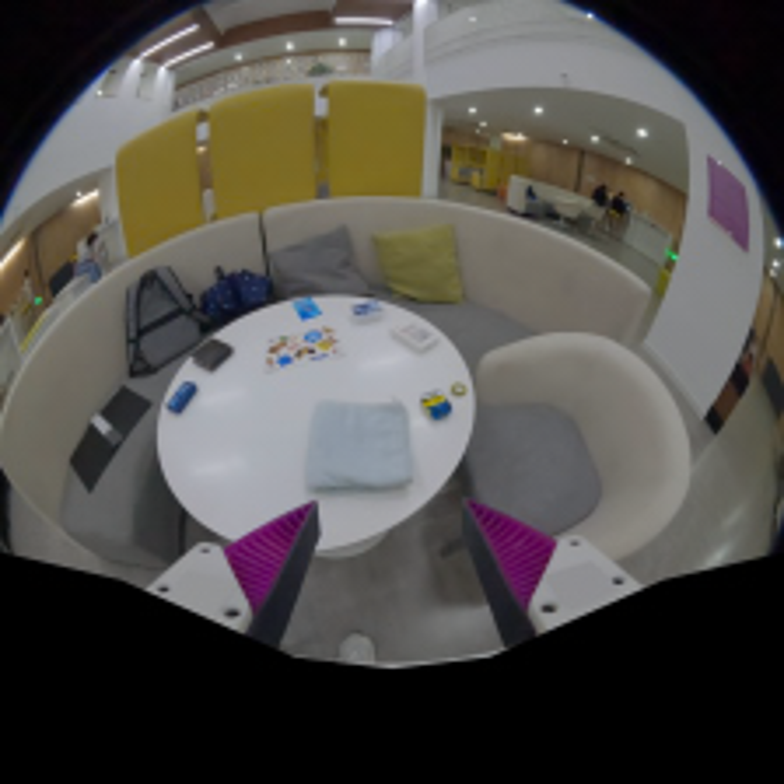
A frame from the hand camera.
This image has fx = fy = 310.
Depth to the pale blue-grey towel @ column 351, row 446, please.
585 millimeters
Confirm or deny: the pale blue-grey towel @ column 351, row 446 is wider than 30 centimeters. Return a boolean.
false
